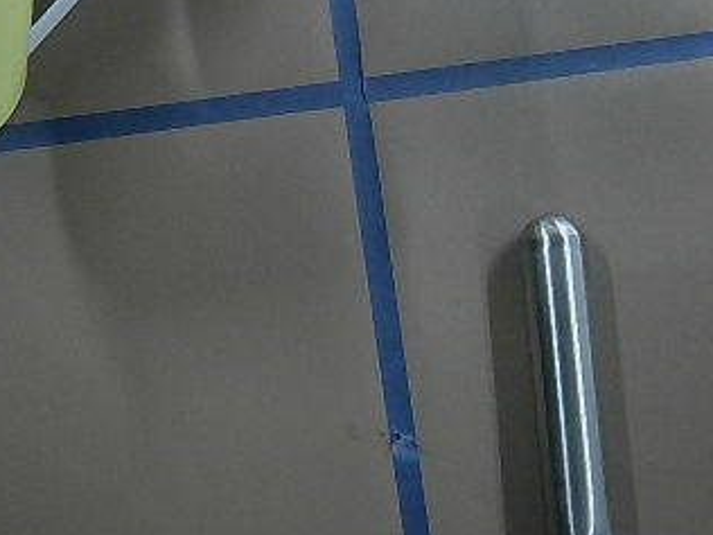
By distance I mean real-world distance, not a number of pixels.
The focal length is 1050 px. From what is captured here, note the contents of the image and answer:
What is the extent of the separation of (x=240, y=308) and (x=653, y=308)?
0.156m

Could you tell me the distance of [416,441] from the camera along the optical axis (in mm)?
397

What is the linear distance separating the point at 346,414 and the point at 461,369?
0.152ft

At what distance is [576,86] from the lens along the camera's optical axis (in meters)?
0.398

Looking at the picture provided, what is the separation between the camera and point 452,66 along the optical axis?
396 mm

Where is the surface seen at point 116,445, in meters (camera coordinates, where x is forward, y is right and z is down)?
(0.391, -0.089, 0.066)

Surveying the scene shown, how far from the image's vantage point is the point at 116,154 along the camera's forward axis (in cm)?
38.9

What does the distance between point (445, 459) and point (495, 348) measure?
4.5 cm

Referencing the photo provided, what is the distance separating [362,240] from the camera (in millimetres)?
395

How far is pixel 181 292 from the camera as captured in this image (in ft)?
1.284

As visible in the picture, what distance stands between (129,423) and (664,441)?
7.89 inches

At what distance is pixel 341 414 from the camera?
1.298ft

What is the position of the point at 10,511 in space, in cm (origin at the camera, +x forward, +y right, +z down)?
(38.9, -12.7, 8.9)

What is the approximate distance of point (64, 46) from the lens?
38.7 centimetres

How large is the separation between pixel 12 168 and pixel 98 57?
2.05 inches

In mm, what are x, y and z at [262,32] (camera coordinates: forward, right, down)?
(391, -35, -89)

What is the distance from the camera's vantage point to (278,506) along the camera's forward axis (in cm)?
39.5

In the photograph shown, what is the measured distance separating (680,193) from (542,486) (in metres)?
0.122
